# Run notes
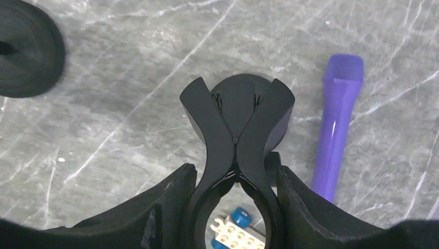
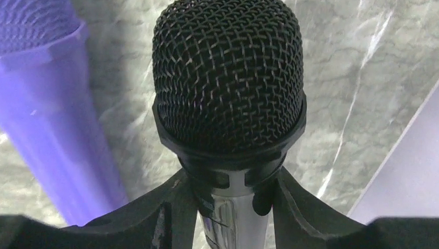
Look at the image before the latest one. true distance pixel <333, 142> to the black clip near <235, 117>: 25.5 cm
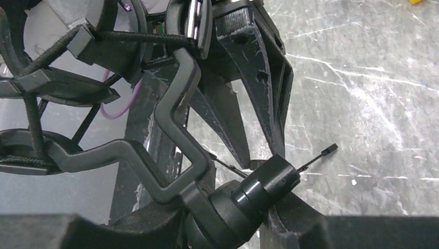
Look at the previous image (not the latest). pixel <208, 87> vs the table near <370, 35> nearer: pixel <208, 87>
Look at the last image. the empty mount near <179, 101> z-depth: 11.8 cm
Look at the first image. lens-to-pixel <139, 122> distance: 38.3 cm
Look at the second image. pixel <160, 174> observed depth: 18.9 cm
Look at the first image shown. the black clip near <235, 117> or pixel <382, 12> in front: the black clip near <235, 117>
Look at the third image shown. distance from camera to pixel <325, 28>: 42.5 cm
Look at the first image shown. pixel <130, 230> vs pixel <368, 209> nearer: pixel <130, 230>
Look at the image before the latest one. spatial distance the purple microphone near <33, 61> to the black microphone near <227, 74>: 6.8 cm
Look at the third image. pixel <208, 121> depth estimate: 21.4 cm
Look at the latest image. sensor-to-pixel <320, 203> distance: 35.7 cm
